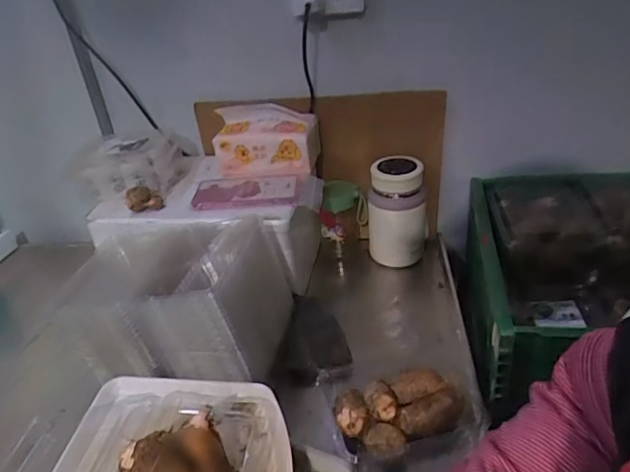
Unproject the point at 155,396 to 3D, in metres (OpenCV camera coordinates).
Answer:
(-0.180, 0.180, 0.580)

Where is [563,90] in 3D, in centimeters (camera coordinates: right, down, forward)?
(41.5, -24.5, 91.2)

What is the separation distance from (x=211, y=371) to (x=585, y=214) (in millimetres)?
608

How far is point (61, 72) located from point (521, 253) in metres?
0.876

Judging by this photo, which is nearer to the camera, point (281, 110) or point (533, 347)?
point (533, 347)

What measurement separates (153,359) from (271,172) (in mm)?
351

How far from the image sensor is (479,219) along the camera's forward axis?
0.829 meters

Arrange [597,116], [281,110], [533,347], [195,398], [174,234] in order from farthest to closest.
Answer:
[597,116] → [281,110] → [174,234] → [533,347] → [195,398]

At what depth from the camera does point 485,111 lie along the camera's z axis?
0.861 m

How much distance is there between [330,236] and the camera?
0.969 metres

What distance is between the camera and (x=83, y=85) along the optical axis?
976mm

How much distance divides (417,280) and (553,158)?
36.9 cm

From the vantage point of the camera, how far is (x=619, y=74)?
0.945 meters

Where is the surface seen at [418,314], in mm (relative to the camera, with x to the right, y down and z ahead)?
(165, 126, 854)

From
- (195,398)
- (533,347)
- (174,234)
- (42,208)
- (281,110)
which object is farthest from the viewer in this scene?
(42,208)

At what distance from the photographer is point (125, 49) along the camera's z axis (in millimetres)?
956

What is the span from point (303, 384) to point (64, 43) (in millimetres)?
731

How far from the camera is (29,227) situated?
50.98 inches

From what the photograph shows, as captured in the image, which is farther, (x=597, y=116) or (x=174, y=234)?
(x=597, y=116)

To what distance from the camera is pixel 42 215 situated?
50.39 inches

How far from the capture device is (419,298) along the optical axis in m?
0.881

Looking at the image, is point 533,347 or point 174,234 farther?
point 174,234

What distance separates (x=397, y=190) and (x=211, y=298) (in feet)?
1.323
